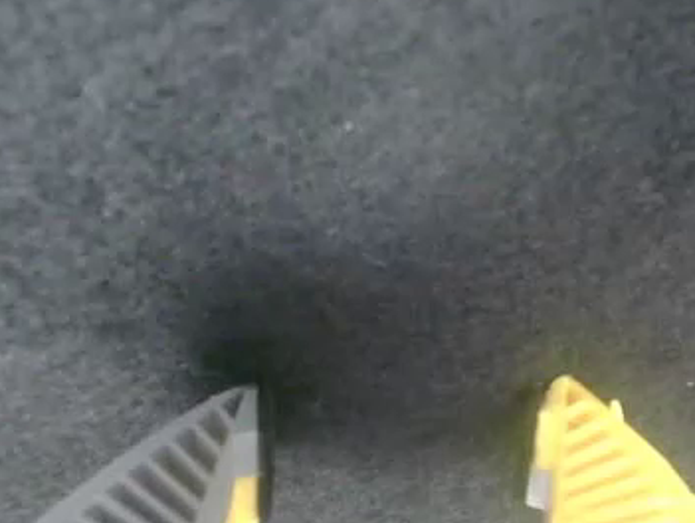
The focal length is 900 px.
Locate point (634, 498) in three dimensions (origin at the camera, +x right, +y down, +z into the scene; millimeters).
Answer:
(32, 26, 100)

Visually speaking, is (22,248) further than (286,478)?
No

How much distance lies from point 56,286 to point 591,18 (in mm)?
77

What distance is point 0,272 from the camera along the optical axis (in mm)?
121

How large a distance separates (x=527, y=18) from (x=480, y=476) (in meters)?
0.073

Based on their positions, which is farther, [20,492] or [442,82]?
[20,492]

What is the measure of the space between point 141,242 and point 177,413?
0.091 ft

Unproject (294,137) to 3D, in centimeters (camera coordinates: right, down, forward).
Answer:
(-0.6, -1.5, 10.6)

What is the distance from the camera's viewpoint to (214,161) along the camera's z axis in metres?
0.112

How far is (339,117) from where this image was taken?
0.340 ft

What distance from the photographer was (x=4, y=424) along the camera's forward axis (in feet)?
0.439

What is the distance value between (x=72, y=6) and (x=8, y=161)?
0.022 meters

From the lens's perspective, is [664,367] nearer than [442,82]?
No

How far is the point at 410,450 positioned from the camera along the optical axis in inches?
5.42

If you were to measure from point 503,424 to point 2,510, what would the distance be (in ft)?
0.260

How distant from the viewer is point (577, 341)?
12.8 cm

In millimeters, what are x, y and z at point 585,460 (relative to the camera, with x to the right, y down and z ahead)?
(28, 24, 107)

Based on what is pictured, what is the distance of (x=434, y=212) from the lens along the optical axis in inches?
4.62

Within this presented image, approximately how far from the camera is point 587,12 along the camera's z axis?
0.102 meters

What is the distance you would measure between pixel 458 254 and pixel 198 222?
0.114ft

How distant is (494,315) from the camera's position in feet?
0.413
